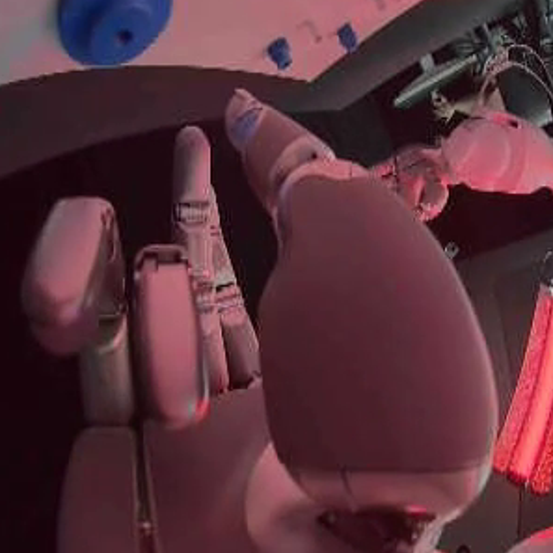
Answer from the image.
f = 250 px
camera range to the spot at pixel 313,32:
22.0 centimetres.
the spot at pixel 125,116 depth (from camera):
19.2 centimetres.
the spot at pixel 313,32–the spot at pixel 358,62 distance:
20.1 centimetres.
